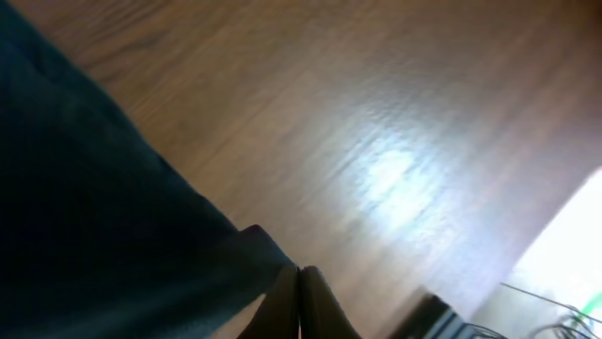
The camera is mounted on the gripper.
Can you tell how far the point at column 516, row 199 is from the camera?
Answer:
It's 31.0 cm away.
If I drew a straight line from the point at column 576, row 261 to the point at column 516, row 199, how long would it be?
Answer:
I get 13.8 cm.
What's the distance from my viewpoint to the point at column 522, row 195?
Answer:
Roughly 31.1 cm.
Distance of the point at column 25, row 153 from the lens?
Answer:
The depth is 18.0 cm.
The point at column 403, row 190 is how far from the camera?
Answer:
The depth is 26.5 cm.
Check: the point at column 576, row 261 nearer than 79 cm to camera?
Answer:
Yes
